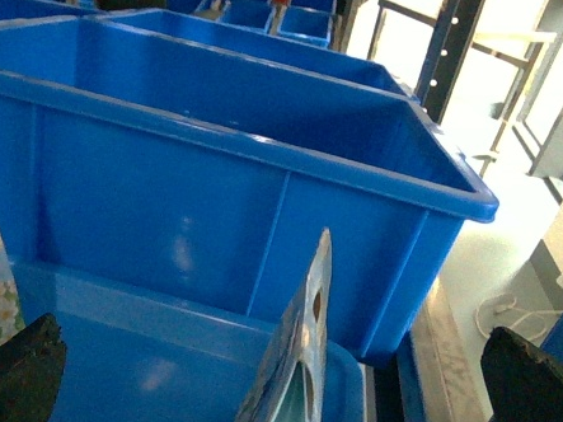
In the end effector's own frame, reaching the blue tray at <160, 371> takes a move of 60 millimeters left, 217 millimeters down and 193 millimeters forward.
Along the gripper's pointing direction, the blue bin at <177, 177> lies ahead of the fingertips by 251 millimeters.
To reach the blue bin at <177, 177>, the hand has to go left.
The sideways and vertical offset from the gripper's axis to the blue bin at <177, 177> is 47 millimeters left and 85 millimeters down.
